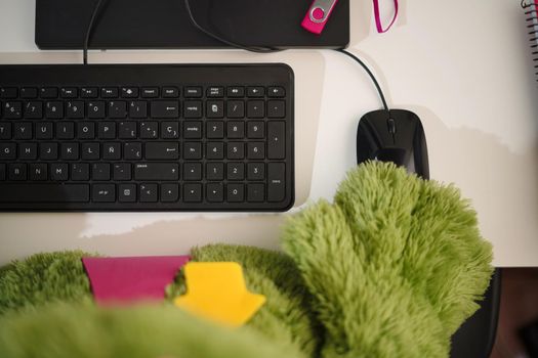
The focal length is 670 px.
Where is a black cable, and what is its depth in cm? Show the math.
Location: (369, 74)
Endpoints: (343, 49), (387, 109)
Size in the image = √((387 - 343)² + (109 - 49)²) = 74 px
Real size ≈ 7.0 cm
Distance = focal length × real size / size in the image = 670 × 7.0 / 74 = 63.4 cm
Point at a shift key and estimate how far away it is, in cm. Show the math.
Location: (157, 171)
Endpoints: (134, 171), (178, 171)
Size in the image = 178 - 134 = 44 px
Real size ≈ 4.0 cm
Distance = focal length × real size / size in the image = 670 × 4.0 / 44 = 60.9 cm
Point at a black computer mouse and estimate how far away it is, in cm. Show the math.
Location: (394, 140)
Endpoints: (359, 123), (426, 155)
Size in the image = √((426 - 359)² + (155 - 123)²) = 74 px
Real size ≈ 6.8 cm
Distance = focal length × real size / size in the image = 670 × 6.8 / 74 = 61.6 cm
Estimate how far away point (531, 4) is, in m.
0.614
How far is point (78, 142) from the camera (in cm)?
60.5
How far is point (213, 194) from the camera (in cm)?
60.0
